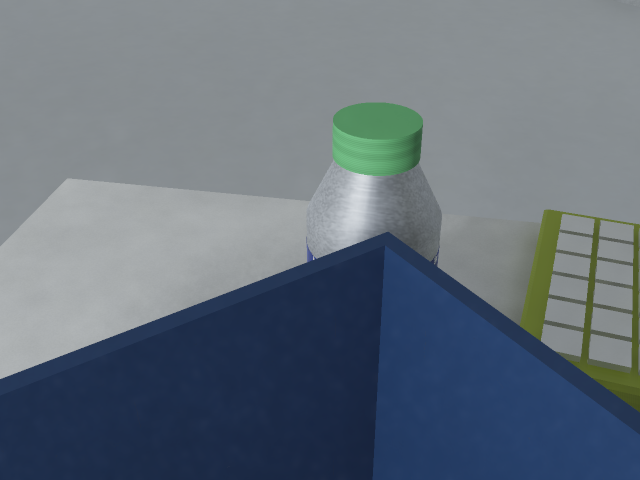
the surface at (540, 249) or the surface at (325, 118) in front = The surface at (540, 249).
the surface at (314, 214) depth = 263 millimeters.
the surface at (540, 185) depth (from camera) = 1872 millimeters.
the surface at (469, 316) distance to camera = 163 millimeters.
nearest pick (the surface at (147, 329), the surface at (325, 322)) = The surface at (147, 329).
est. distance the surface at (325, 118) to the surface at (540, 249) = 1878 millimeters.
